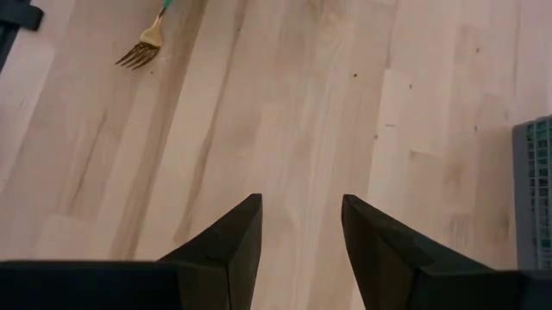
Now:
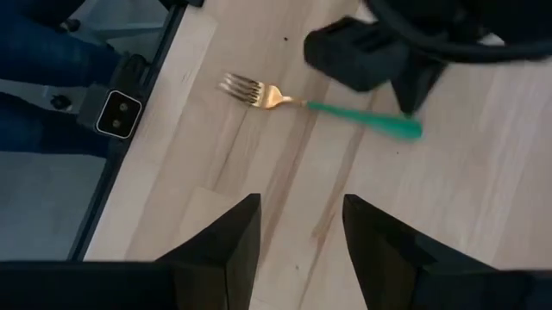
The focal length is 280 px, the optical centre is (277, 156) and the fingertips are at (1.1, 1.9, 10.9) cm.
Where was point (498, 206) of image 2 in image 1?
[319, 190]
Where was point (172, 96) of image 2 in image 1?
[8, 122]
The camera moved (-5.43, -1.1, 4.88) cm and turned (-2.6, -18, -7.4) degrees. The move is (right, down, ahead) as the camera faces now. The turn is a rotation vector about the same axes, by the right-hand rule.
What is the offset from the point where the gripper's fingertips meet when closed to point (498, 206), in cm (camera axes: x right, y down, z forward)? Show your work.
Same point in image 1: (319, 190)
Lens distortion: small
Corrected for the turn = (319, 190) rotated by (2.6, 18, 7.4) degrees = (411, 192)
Parallax in x = 411 - 498 = -87 px
Pixels from centre = 411 - 277 = 134 px
Depth = (focal length · move right - pixels from centre · move ahead) / parallax = (280 · (-5.43) - 134 · 4.88) / (-87) = (-1520.4 - 653.92) / (-87) = -2174.32 / (-87) = 25.0 cm
Right of the camera ≈ 20.1 cm
Down from the camera ≈ 4.5 cm
From the fingertips = (right, down, depth) - fingertips = (20.1, 4.5, 25.0) - (1.1, 1.9, 10.9) = (19.0, 2.6, 14.1) cm
Between the fingers? no
